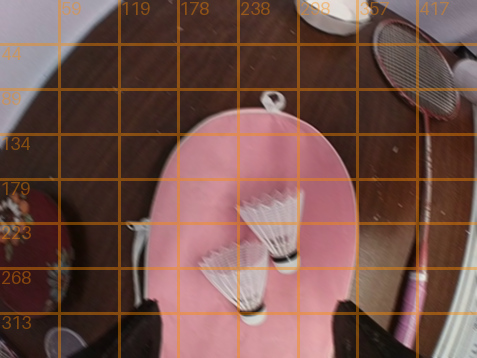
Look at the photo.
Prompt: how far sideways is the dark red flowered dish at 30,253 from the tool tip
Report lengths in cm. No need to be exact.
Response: 26 centimeters left.

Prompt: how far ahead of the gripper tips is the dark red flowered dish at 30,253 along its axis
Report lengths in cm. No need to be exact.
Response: About 10 centimeters.

